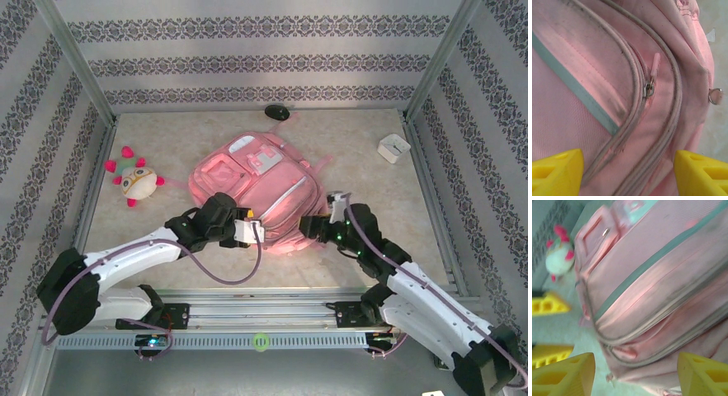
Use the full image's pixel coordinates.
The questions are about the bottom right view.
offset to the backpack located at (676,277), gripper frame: Right by 4.0 cm / up by 2.4 cm / forward by 8.1 cm
